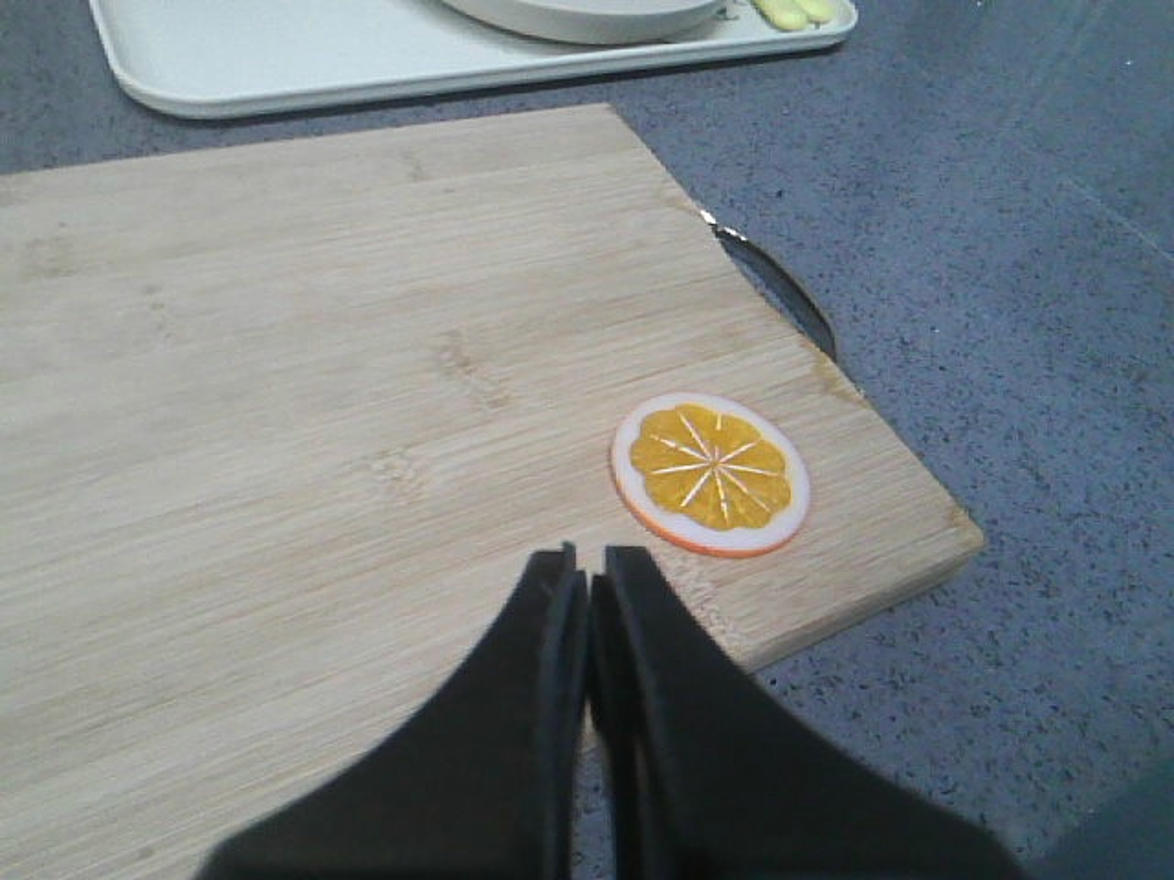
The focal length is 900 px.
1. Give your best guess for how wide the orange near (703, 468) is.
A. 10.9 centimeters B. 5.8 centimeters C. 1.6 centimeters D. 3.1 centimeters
B. 5.8 centimeters
